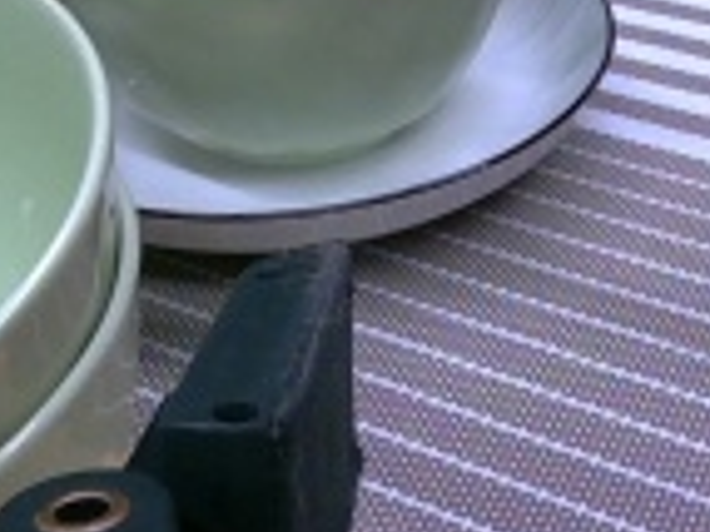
From where the picture was taken, the spot at pixel 707,206 is about 27.1 cm away.
The spot at pixel 697,146 is at a depth of 29.3 cm.
Of the pair the spot at pixel 62,275 and the spot at pixel 652,345, the one farther out is the spot at pixel 652,345.
Between the spot at pixel 707,206 and the spot at pixel 697,146, the distance is 2.8 cm.
